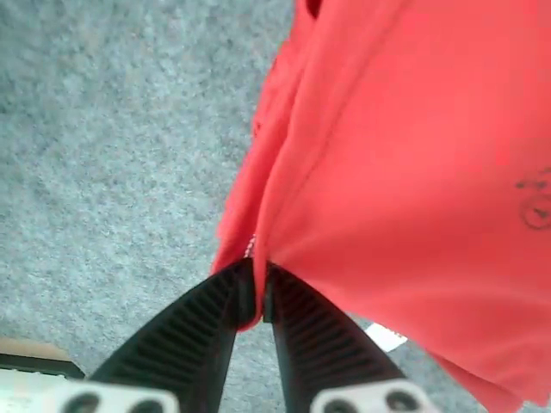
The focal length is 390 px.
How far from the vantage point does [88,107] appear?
14.3 centimetres

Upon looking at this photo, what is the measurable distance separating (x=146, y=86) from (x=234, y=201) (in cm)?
5.1

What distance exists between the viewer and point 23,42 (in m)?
0.133

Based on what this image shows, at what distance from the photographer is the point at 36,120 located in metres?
0.149

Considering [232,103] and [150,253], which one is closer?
[232,103]

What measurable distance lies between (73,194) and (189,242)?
0.052 meters

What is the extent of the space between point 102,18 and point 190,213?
7.7cm

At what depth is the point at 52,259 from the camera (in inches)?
7.39

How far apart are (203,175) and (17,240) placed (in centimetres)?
10.2

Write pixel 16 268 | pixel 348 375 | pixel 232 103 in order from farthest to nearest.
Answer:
1. pixel 16 268
2. pixel 232 103
3. pixel 348 375

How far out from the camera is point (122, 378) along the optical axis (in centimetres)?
7.9

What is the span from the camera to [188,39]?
0.126m

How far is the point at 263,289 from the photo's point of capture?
0.126 metres

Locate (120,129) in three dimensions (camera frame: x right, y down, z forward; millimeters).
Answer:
(-62, -29, 146)

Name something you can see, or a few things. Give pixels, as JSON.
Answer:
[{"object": "red shirt", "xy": [405, 145]}]

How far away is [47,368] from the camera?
0.773 ft

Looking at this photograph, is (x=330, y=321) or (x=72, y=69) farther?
(x=72, y=69)

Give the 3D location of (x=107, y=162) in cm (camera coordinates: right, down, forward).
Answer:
(-7.0, -1.8, 15.5)
